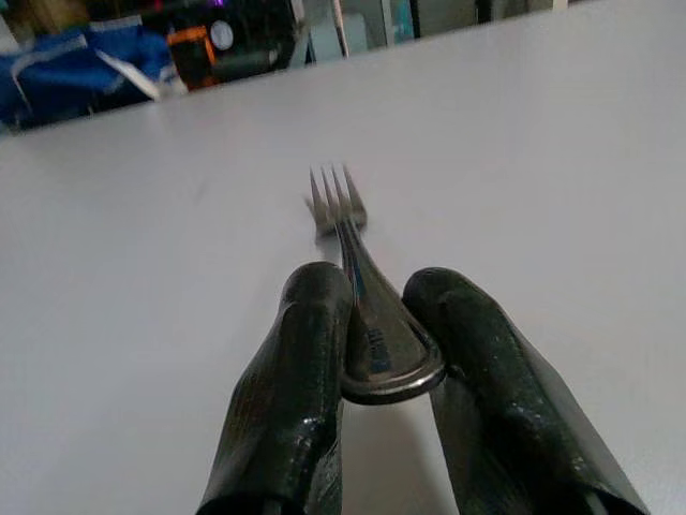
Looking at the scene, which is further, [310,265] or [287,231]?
[287,231]

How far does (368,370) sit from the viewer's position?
78 mm

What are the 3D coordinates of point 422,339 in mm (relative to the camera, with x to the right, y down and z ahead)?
(15, 16, 81)

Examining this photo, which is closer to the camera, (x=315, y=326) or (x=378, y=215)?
(x=315, y=326)

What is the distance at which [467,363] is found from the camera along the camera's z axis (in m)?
0.067

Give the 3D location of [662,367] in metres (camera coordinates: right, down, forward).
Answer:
(0.083, 0.030, 0.112)

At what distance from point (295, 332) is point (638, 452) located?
0.085 m

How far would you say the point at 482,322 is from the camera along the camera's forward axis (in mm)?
71

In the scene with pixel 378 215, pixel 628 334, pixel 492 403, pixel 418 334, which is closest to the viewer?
pixel 492 403

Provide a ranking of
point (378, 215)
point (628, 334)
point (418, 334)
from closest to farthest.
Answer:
point (418, 334)
point (628, 334)
point (378, 215)

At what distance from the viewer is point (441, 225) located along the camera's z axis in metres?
0.182

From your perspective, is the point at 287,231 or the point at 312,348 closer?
the point at 312,348

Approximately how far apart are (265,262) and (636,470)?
0.140 m

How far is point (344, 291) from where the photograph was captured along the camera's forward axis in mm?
86

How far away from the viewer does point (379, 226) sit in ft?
0.620

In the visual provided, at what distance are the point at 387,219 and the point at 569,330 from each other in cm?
8.9

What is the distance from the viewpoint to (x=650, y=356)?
0.115 m

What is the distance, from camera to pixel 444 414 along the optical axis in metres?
0.079

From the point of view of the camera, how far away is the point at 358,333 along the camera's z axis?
3.48 inches

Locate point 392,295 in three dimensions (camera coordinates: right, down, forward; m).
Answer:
(0.011, 0.010, 0.098)

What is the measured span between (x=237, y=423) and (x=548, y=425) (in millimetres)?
42
